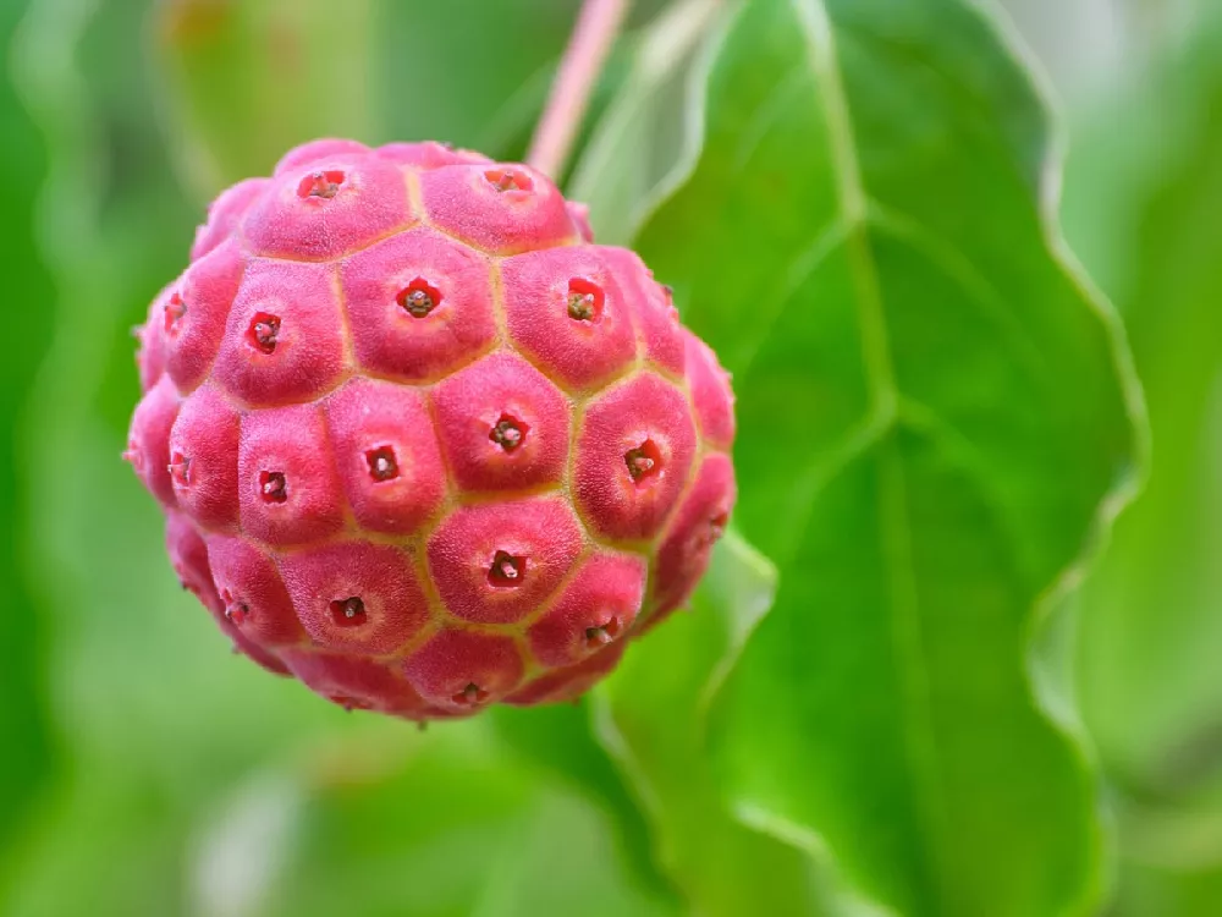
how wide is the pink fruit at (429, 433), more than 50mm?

No.

